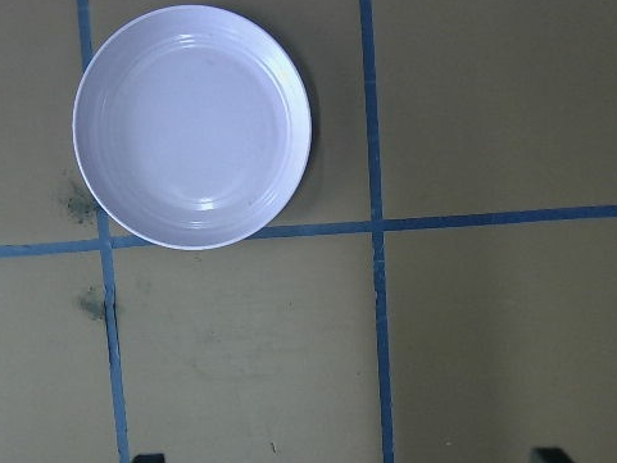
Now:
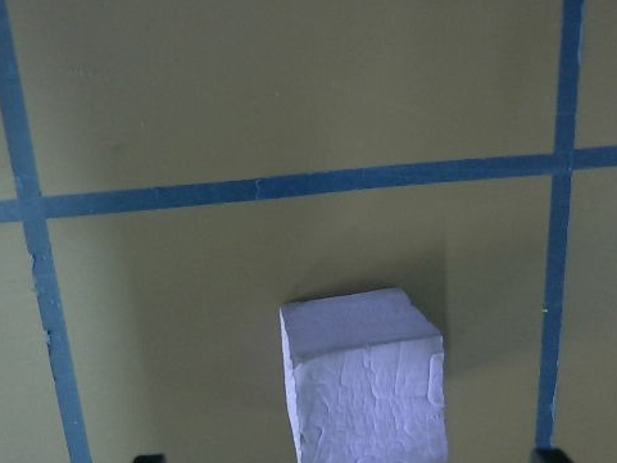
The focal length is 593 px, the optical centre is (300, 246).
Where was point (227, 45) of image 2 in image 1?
[481, 147]
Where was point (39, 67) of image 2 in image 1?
[390, 157]
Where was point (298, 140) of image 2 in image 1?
[514, 193]
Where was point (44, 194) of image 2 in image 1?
[384, 218]
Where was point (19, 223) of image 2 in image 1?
[370, 233]
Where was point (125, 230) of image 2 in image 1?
[422, 238]
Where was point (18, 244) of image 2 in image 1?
[368, 244]
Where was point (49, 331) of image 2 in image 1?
[377, 291]
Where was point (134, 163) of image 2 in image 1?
[430, 204]
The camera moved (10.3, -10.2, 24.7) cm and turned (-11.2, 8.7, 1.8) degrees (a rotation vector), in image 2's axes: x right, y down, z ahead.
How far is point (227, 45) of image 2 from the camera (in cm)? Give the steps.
In image 1: (481, 147)
Lens distortion: small
With the camera's turn undone = (481, 147) rotated by (11.2, -8.7, -1.8) degrees = (388, 23)
Parallax in x = 388 − 227 = 161 px
Pixels from centre = 388 − 300 = 88 px
Depth = (focal length × move right − pixels from centre × move ahead) ÷ parallax = (593 × 10.3 − 88 × 24.7) ÷ 161 = (6107.9 − 2173.6) ÷ 161 = 3934.3 ÷ 161 = 24.4 cm
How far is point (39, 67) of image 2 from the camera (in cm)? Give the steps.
In image 1: (390, 157)
Lens distortion: small
With the camera's turn undone = (390, 157) rotated by (11.2, -8.7, -1.8) degrees = (296, 33)
Parallax in x = 296 − 39 = 257 px
Pixels from centre = 296 − 300 = -4 px
Depth = (focal length × move right − pixels from centre × move ahead) ÷ parallax = (593 × 10.3 − (-4) × 24.7) ÷ 257 = (6107.9 − (-98.8)) ÷ 257 = 6206.7 ÷ 257 = 24.2 cm
